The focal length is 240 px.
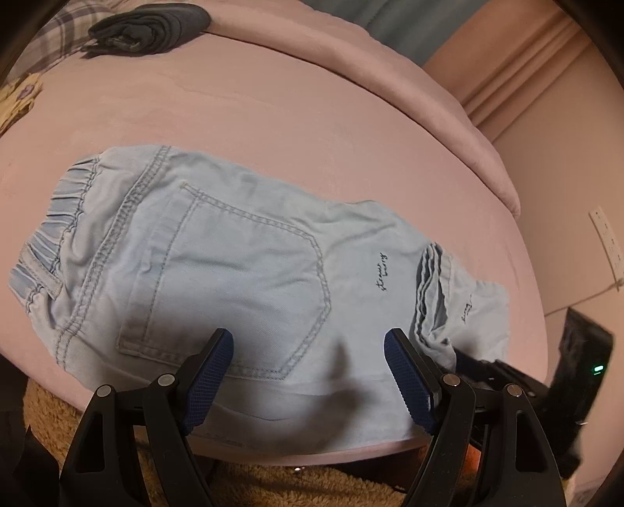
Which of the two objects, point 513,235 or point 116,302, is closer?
point 116,302

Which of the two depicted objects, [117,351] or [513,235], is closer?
[117,351]

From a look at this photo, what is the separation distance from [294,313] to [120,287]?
0.098 m

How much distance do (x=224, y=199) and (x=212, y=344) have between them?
9.5cm

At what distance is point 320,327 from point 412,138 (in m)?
0.431

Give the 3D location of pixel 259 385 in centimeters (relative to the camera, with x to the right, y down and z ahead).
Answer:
(-2.7, 6.3, 11.0)

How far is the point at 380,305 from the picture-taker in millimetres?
168

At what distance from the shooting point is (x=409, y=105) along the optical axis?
1.575ft

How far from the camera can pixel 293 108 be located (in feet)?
0.791

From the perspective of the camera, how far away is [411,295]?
0.189 metres

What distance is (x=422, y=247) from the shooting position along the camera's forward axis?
22.9 centimetres

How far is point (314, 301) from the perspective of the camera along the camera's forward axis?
14.5cm

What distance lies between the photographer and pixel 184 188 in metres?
0.132

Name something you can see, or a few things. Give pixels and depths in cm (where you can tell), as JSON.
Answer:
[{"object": "pink bed sheet", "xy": [312, 116], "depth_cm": 24.7}, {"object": "brown fuzzy rug", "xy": [272, 484]}]

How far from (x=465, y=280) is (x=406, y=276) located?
0.397ft

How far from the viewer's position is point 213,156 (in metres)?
0.158

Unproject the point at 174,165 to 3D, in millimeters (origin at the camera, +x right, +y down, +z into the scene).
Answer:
(-92, -64, 132)

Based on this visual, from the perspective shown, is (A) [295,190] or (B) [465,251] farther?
(B) [465,251]
